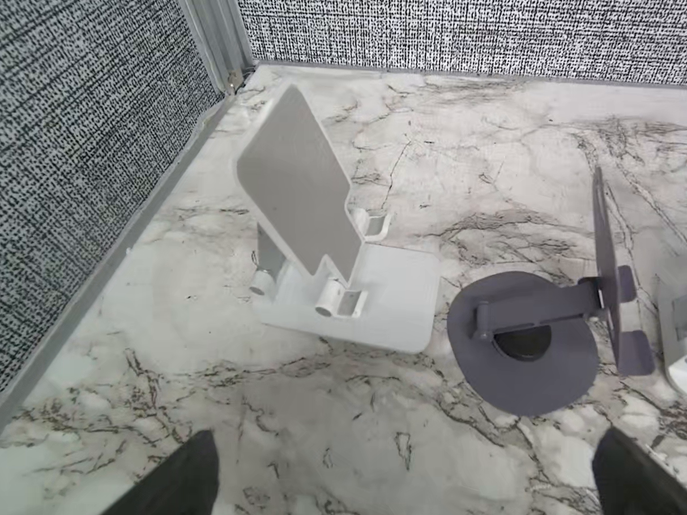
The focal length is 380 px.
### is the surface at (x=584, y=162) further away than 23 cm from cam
yes

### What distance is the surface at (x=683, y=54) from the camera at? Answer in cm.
34.3

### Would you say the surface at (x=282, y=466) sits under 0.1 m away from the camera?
no

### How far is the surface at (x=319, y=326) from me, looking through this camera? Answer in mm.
229

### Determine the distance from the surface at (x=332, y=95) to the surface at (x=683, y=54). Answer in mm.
376

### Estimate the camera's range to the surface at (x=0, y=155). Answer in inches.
11.3

